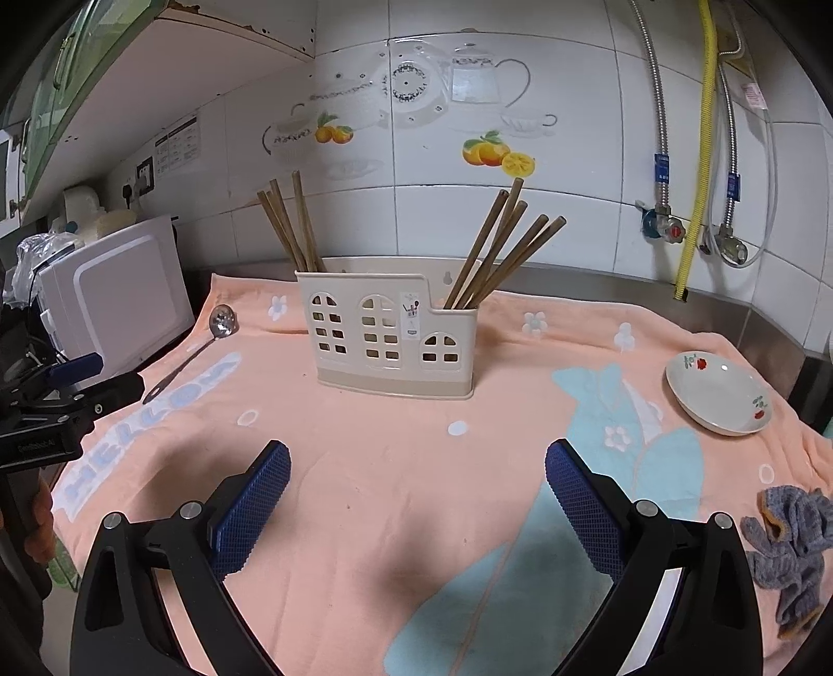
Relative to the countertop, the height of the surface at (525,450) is 0 mm.
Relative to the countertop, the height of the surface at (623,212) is 209 mm.
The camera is 225 mm above the countertop.
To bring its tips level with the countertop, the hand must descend 128 mm.
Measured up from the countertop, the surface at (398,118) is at 326 mm.
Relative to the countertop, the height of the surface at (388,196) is 206 mm.
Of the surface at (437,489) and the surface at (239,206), the surface at (437,489) is lower.
